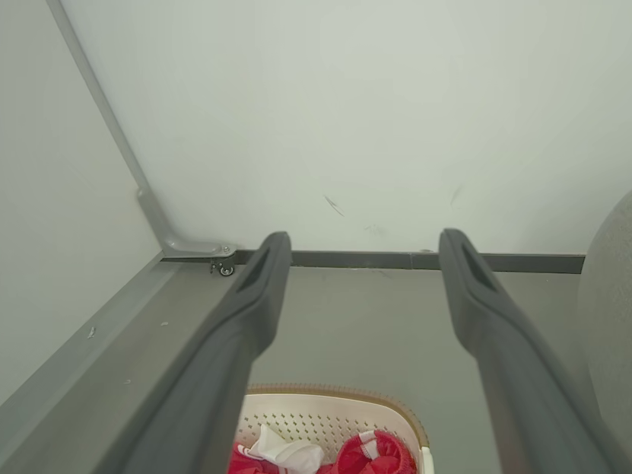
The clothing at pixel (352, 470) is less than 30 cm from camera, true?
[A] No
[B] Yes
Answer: [A] No
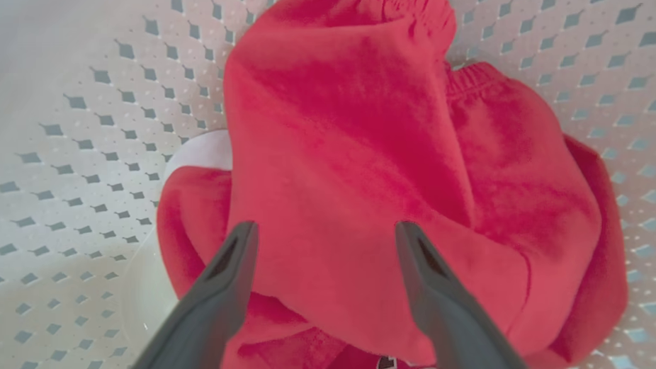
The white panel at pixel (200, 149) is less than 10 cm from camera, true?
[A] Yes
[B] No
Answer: [B] No
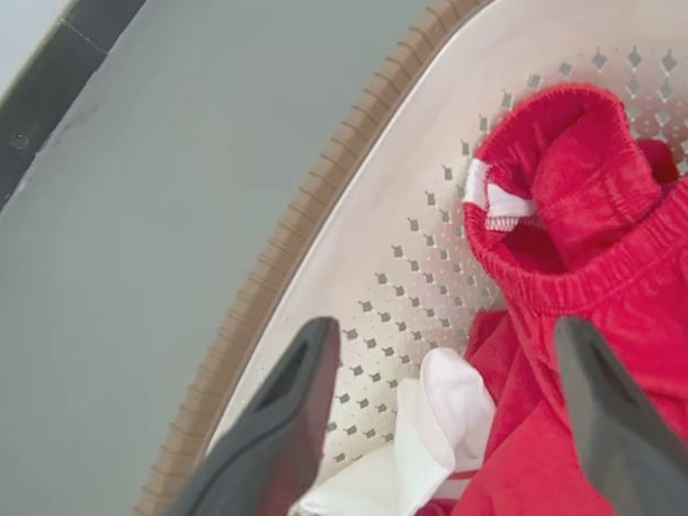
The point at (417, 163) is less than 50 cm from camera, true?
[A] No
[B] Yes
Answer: [B] Yes
